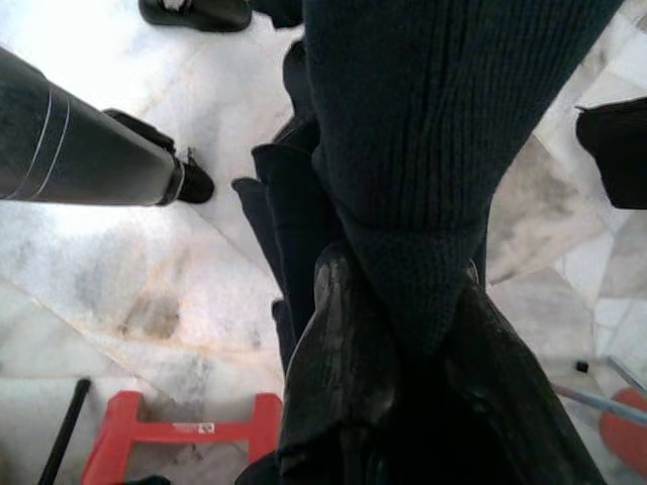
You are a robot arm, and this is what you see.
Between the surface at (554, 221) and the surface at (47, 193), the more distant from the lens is the surface at (554, 221).
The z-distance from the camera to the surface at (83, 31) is 66.8cm.
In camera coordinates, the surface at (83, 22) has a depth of 66.7cm.
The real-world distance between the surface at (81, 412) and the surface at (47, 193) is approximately 66.8cm.
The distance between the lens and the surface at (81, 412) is 74.4cm.
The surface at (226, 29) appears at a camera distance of 70.5cm.
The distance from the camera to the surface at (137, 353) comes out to 75.3cm.
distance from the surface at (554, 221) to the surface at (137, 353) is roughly 90.9cm
